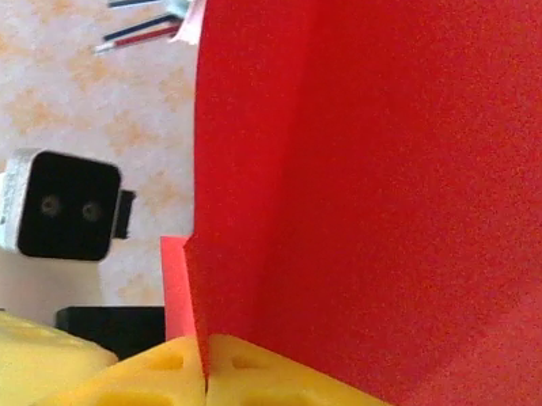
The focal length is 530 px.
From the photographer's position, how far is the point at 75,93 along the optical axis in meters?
0.639

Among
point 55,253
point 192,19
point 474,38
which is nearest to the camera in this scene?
point 474,38

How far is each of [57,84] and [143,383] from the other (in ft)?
2.075

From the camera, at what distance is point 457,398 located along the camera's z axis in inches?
6.41

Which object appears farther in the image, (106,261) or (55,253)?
(106,261)

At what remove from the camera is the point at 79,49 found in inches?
24.98

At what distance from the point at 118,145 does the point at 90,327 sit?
0.502 meters

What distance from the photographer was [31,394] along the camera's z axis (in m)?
0.115

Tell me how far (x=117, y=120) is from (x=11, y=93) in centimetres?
13.3

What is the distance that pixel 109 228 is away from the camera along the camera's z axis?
0.718 feet

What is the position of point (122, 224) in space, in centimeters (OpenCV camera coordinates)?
(-6.6, 1.0, 23.2)

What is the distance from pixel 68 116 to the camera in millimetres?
638

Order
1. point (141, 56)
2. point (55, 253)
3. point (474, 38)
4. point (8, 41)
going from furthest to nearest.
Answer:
point (141, 56) → point (8, 41) → point (55, 253) → point (474, 38)

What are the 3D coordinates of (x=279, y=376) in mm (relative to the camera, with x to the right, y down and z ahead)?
(1, 24, 77)

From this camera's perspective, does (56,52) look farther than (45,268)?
Yes

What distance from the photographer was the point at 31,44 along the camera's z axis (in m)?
0.610

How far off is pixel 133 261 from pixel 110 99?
0.702 ft

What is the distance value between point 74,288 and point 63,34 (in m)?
0.513

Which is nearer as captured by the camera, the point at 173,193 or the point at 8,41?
the point at 8,41

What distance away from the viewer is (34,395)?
115 millimetres

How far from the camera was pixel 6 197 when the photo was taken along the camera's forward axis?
19.9 cm

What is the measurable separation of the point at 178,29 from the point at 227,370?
14.35 inches

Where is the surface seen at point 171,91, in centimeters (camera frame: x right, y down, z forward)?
(-13.2, -14.8, 68.8)
